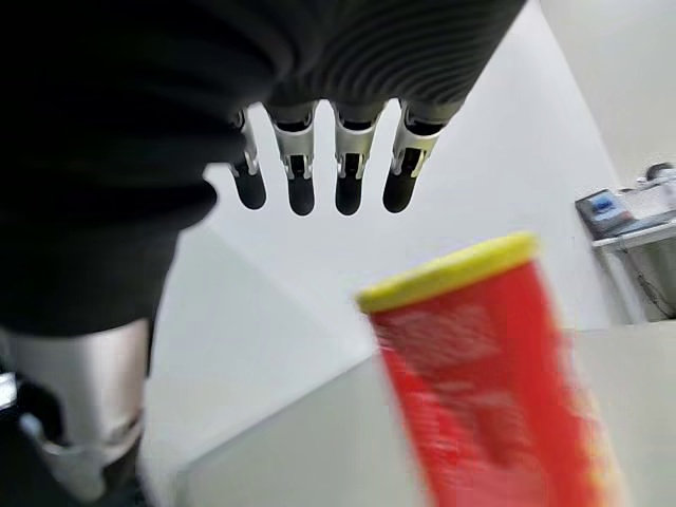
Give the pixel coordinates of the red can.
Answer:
(498,370)

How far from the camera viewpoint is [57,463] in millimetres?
73

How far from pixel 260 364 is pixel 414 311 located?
1.994 ft

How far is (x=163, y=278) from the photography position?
0.067 m

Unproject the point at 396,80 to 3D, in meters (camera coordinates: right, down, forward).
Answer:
(0.017, -0.044, 0.078)

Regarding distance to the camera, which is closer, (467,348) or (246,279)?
(467,348)

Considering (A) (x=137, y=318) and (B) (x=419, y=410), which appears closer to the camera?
(A) (x=137, y=318)

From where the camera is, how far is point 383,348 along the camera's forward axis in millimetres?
91

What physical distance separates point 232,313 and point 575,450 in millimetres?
601

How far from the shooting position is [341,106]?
0.114m

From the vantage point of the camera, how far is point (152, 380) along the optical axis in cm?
55.7

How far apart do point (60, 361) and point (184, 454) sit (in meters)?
0.605

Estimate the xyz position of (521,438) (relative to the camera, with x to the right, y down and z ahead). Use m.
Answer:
(0.051, 0.043, 0.085)

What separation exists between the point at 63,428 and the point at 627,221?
2.006m

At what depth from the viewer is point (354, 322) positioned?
2.530 ft

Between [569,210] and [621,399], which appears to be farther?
[569,210]

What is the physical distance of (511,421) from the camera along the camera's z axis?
8.4 centimetres

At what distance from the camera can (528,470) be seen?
0.283 feet
